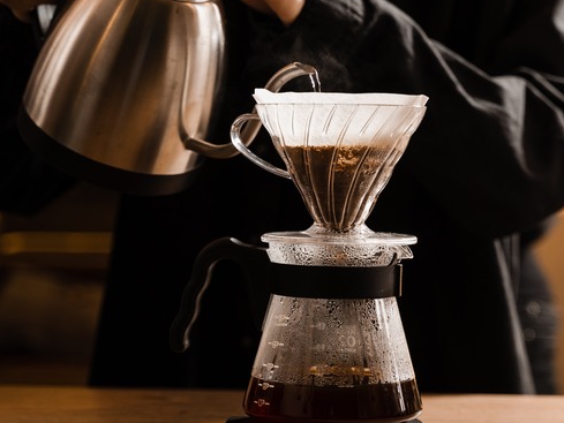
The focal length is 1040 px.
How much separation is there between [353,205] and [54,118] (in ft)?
0.89

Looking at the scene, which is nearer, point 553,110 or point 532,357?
point 553,110

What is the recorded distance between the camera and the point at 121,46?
0.87 m

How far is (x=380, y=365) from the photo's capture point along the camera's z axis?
80 cm

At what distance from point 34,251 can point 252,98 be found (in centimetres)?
299

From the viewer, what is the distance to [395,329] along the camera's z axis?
83 centimetres

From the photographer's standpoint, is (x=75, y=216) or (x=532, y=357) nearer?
(x=532, y=357)

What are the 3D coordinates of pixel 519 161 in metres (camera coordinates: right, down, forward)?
(0.24, -0.05, 1.04)

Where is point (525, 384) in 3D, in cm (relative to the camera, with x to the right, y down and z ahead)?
(28, 20, 120)

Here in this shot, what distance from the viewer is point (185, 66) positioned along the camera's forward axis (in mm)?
891

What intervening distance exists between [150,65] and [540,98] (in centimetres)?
43

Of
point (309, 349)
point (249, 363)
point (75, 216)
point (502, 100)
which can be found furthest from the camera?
point (75, 216)

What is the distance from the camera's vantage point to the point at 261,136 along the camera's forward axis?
114cm

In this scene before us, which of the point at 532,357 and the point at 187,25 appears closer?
the point at 187,25

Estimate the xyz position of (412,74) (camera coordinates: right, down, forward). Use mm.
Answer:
(124, -131, 992)

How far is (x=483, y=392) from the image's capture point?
1.20m

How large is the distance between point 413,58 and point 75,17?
12.5 inches

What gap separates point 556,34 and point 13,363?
2.77m

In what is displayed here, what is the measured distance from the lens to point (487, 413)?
97 centimetres

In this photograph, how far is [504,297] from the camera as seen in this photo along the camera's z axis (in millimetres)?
1185

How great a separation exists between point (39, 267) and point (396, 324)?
3.08 m

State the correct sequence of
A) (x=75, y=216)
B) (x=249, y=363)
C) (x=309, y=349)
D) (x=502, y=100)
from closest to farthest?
(x=309, y=349)
(x=502, y=100)
(x=249, y=363)
(x=75, y=216)

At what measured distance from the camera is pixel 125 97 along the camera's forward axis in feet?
2.90
